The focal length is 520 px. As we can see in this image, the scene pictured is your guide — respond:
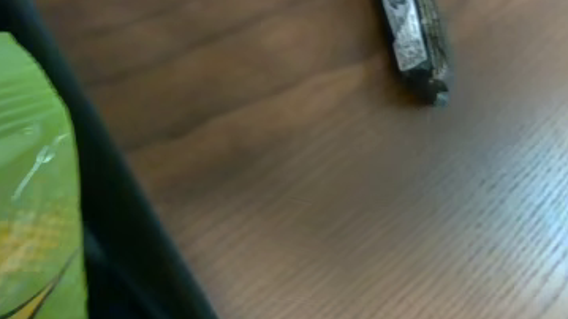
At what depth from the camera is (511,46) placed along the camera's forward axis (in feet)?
0.977

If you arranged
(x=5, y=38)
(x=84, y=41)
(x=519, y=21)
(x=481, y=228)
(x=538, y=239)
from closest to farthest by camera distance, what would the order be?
(x=5, y=38) → (x=84, y=41) → (x=481, y=228) → (x=538, y=239) → (x=519, y=21)

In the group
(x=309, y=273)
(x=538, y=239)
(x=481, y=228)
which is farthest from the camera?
(x=538, y=239)

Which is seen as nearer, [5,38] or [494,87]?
[5,38]

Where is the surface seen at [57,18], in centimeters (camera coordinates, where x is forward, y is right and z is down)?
(18.4, -7.3, -4.6)

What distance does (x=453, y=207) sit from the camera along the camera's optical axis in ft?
0.838

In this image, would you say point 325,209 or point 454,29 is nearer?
point 325,209

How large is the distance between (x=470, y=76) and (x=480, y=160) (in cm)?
4.7

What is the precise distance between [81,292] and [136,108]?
0.104 meters

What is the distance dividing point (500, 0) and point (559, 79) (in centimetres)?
6.9

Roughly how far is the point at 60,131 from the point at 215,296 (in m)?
0.118

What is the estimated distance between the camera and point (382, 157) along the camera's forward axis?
0.239m

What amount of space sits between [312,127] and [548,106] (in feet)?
0.583

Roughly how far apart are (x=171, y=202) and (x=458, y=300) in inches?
5.87

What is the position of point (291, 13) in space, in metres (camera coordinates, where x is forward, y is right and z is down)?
(0.227, 0.004, -0.063)

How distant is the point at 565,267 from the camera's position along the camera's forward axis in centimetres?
29.2

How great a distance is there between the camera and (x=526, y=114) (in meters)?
0.294

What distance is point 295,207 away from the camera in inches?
8.42

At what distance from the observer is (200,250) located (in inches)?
7.62

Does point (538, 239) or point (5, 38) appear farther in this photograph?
point (538, 239)

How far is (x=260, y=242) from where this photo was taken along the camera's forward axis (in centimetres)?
20.4

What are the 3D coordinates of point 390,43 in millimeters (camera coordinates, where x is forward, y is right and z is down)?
(251, 53, -57)

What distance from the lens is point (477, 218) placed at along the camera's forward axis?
26.2cm
